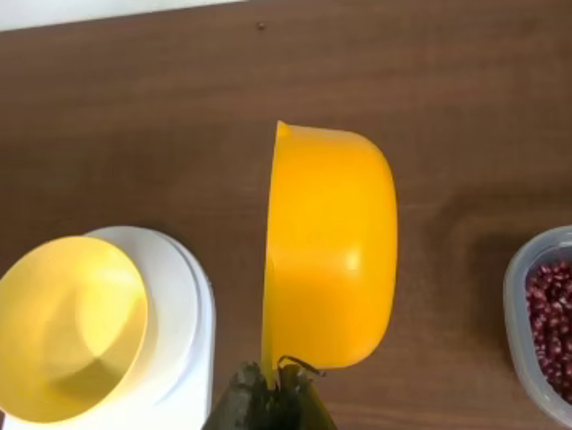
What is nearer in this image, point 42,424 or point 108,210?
point 42,424

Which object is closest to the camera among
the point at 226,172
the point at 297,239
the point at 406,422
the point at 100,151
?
the point at 297,239

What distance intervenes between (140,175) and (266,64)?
0.159m

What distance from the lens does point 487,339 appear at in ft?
1.195

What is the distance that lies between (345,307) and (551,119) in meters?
0.392

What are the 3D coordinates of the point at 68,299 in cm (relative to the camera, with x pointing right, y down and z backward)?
(-16.2, 6.2, -38.4)

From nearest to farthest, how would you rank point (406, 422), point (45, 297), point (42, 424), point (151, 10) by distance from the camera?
point (42, 424), point (406, 422), point (45, 297), point (151, 10)

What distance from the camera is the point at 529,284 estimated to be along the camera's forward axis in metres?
0.329

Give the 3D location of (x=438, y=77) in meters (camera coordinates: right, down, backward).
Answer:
(0.134, -0.121, -0.456)

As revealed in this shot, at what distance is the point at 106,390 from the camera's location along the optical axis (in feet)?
1.153

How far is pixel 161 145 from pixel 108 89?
0.097 meters

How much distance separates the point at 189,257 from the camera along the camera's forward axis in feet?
1.314

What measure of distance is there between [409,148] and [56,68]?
37.6cm

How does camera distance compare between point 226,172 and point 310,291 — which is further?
point 226,172

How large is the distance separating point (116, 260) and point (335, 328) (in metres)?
0.281

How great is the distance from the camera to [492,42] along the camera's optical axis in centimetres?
46.1

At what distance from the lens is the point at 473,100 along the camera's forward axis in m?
0.441

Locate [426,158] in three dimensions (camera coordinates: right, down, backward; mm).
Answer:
(115, -47, -427)

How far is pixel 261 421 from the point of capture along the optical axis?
0.078 metres

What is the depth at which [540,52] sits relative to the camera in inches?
17.66

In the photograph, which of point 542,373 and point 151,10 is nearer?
point 542,373

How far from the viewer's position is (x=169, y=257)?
390 mm

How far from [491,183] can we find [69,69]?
0.429 meters
